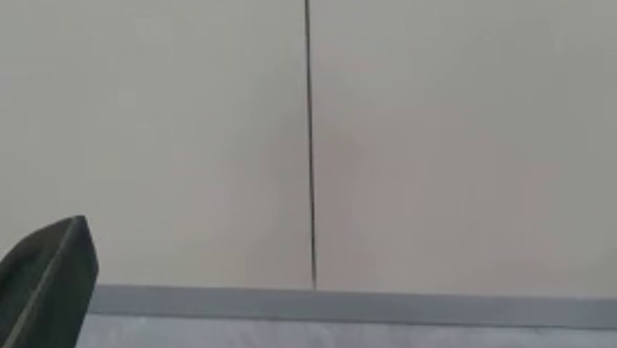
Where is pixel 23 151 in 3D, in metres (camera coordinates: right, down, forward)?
(-0.317, -0.023, 0.817)

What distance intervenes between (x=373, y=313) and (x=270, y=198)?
0.913ft

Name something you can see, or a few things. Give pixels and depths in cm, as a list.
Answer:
- double cabinet doors (306, 59): 72.9 cm

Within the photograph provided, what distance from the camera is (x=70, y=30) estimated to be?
0.725m

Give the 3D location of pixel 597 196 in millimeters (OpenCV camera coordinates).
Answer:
(319, 26, 803)

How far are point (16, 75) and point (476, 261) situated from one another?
554 millimetres

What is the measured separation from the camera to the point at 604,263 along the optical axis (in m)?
0.862

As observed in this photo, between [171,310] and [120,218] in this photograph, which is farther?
[171,310]

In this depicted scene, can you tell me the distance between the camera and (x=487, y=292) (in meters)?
0.908

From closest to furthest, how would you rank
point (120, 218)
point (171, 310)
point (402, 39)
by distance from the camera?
point (402, 39) → point (120, 218) → point (171, 310)

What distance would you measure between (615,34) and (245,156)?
0.386 metres

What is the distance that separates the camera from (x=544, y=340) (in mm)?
990

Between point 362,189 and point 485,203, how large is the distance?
0.140 m

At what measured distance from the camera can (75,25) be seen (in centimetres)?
72.1

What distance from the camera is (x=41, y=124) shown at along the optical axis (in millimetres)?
793

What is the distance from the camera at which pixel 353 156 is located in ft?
2.604

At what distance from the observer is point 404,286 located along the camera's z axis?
2.988 ft

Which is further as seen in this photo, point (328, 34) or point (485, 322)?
point (485, 322)
